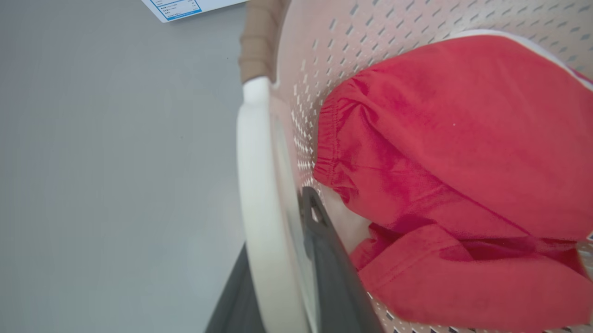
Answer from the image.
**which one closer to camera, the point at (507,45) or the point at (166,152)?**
the point at (507,45)

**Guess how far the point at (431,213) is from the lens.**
151 mm

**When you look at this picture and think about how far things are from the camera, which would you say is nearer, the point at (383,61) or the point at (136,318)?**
the point at (383,61)

